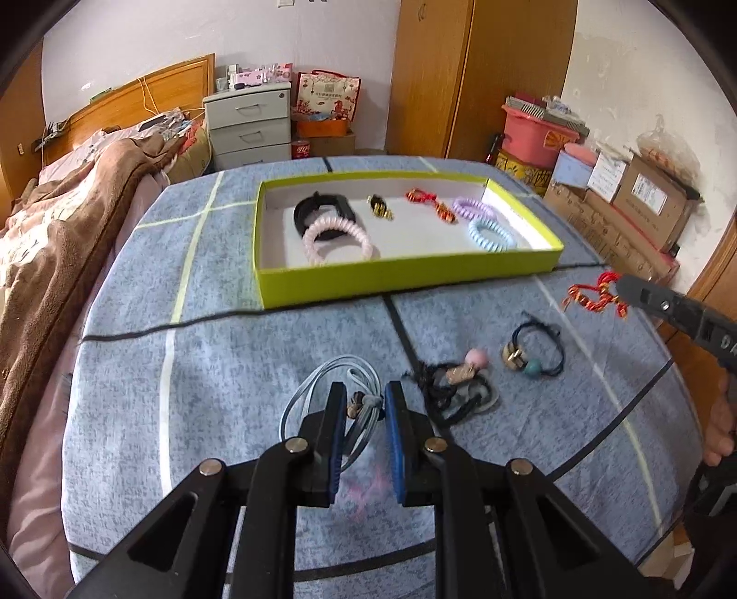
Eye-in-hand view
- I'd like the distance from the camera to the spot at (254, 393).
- 5.8 inches.
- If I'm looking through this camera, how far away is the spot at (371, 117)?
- 57.8 inches.
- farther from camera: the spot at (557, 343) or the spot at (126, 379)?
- The spot at (557, 343).
